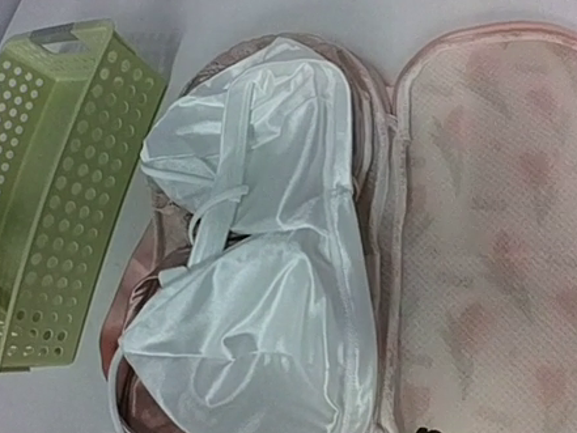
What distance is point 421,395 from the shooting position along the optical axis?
23.0cm

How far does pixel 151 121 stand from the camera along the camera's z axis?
0.370m

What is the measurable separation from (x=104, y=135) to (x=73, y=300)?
135 mm

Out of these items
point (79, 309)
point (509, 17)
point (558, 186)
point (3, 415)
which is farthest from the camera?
point (3, 415)

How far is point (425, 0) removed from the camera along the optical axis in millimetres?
292

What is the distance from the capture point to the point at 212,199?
25.0 centimetres

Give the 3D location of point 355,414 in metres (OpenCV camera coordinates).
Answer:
(0.034, 0.099, 0.210)

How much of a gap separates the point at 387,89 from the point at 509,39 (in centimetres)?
9.2

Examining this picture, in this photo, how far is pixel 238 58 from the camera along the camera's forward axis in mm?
289

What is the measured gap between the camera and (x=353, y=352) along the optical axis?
0.705 feet

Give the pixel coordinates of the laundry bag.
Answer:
[541, 246]

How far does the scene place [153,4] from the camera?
1.387 ft

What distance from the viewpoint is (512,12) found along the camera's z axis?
0.262 m

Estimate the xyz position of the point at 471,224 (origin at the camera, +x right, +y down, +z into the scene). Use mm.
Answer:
(105, 4, 243)

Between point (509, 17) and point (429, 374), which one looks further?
point (509, 17)

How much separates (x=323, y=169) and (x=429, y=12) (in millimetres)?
154

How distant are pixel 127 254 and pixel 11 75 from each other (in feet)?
0.860

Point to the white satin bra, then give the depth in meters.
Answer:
[266,311], 0.231 meters

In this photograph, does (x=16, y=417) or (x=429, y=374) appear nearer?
(x=429, y=374)
